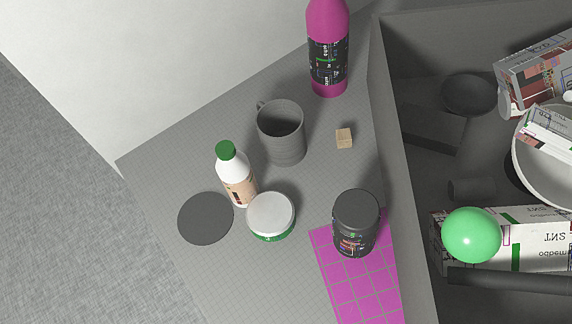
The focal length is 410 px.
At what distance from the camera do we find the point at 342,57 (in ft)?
2.48

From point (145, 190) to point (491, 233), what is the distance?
591mm

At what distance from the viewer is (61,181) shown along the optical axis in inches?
72.05

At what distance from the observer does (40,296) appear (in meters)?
1.57

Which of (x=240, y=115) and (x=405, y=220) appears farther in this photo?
(x=240, y=115)

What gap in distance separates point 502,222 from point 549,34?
40.3cm

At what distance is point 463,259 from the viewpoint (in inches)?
20.42

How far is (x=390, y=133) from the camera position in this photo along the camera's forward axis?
0.62 meters

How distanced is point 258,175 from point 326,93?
22.2 cm

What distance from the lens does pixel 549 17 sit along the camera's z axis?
0.71 metres

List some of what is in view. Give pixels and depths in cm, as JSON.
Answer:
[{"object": "bowl", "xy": [468, 95], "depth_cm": 79.8}, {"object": "coaster", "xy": [205, 218], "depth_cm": 73.2}, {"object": "mug", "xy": [281, 125], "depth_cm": 79.4}, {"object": "box", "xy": [523, 241], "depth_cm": 56.7}]

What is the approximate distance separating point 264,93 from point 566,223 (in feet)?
1.90

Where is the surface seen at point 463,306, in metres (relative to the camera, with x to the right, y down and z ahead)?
(0.265, 0.216, 0.613)

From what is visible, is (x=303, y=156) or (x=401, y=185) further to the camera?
(x=303, y=156)

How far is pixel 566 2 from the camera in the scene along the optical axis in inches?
27.03

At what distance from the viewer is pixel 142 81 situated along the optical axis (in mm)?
732

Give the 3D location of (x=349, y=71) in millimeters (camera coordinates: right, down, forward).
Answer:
(135, -192, 872)

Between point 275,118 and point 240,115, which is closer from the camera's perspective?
point 275,118
